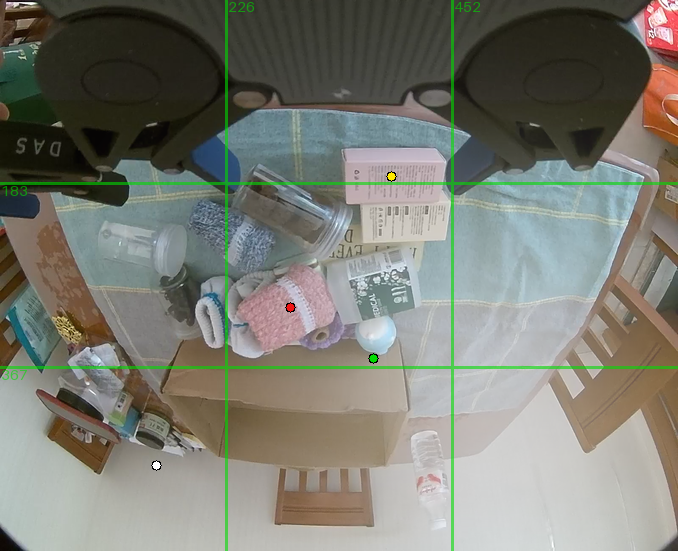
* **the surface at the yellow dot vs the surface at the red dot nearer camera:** surface at the yellow dot
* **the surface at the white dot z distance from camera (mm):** 1058
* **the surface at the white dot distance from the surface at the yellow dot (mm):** 1577
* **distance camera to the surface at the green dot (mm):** 362
